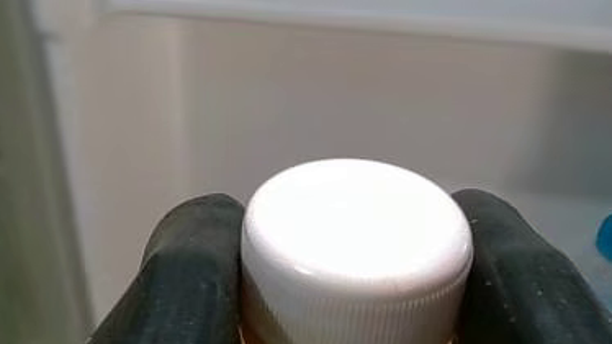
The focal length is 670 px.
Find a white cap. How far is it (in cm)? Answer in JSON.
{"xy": [357, 246], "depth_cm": 7.5}
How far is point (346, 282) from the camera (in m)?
0.07
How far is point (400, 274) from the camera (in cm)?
7.2
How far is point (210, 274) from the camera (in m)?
0.07
